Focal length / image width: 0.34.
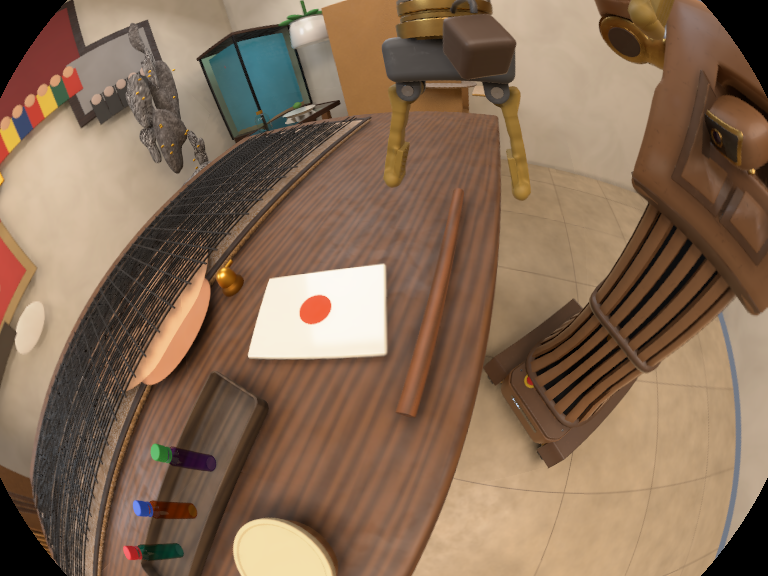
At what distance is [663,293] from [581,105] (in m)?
1.990

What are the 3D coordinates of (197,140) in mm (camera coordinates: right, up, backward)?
(-1427, 1129, -1383)

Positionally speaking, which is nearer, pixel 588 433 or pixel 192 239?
pixel 192 239

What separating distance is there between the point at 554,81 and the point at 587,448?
7.486ft

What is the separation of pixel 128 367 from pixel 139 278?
0.874 ft

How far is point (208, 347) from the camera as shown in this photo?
1.030ft

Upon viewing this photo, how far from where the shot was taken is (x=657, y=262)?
0.873 feet

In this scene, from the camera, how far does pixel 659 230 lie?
0.244 metres

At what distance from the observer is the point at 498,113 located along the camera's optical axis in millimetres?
1608

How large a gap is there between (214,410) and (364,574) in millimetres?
253

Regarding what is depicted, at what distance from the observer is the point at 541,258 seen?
121.7 cm

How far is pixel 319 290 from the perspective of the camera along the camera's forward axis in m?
0.333

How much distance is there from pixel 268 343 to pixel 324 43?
99.22 inches

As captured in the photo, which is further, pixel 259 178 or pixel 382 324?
pixel 259 178

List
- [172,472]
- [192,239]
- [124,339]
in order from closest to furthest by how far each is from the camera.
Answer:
[172,472]
[124,339]
[192,239]

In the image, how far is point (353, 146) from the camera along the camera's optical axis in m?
0.650

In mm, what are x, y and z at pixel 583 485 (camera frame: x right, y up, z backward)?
(747, -740, -552)

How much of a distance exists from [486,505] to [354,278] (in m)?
0.909

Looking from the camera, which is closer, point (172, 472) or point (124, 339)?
point (172, 472)

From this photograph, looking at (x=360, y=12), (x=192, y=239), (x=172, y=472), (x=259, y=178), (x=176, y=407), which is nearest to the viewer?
(x=172, y=472)

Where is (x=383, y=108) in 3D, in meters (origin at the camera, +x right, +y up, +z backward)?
(-0.003, 1.168, -1.401)

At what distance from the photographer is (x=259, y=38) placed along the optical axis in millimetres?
1214

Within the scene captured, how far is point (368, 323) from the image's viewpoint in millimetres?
290
